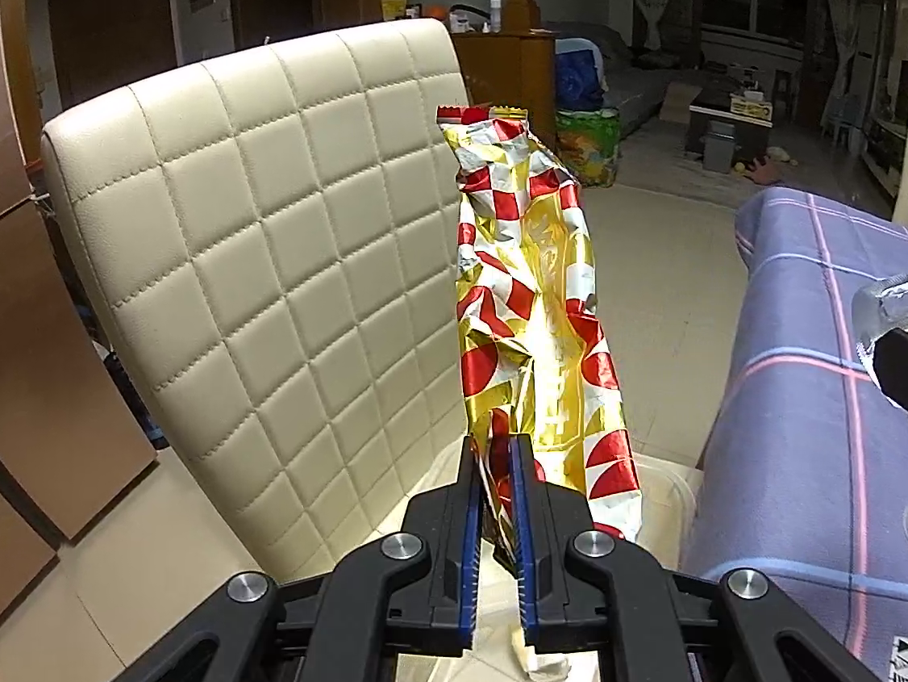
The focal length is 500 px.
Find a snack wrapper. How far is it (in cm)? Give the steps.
Location: (537, 371)
Edges: (460, 338), (596, 313)
Size in the image = √((596 - 460)² + (338 - 313)²) = 138 px
Actual size ≈ 4.4 cm
Depth = focal length × actual size / size in the image = 500 × 4.4 / 138 = 15.9 cm
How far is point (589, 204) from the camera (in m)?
2.492
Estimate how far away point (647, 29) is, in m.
4.977
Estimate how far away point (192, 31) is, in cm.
279.1
